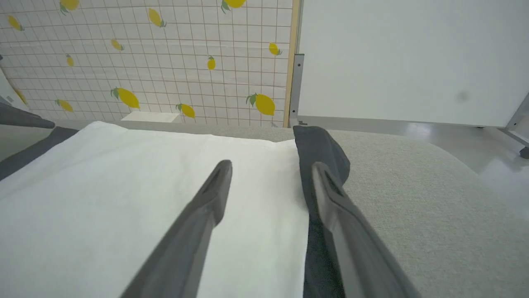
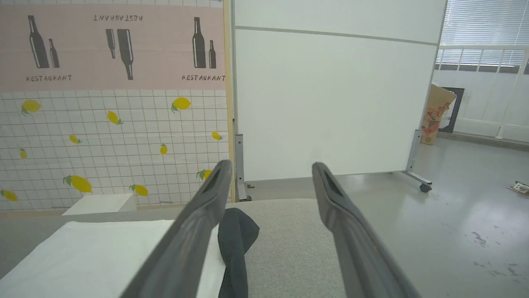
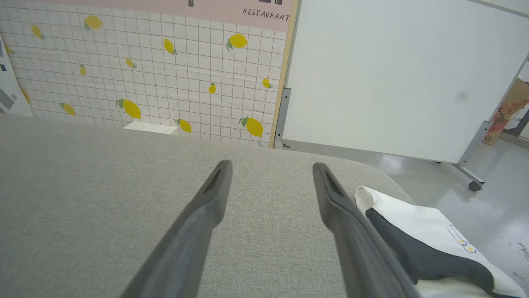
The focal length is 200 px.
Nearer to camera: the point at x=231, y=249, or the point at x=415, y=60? the point at x=231, y=249
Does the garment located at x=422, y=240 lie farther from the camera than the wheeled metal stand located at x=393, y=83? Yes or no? no
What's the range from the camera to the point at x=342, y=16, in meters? 0.881 m
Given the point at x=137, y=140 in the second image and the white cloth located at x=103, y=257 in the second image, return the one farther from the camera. the point at x=137, y=140 in the second image
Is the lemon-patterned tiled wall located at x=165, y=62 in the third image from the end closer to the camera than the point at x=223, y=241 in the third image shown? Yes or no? no
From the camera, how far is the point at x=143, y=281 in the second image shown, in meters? 0.050 m
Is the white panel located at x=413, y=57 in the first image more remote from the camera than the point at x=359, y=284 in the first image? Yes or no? yes
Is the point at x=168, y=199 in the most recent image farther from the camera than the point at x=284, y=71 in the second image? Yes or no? no
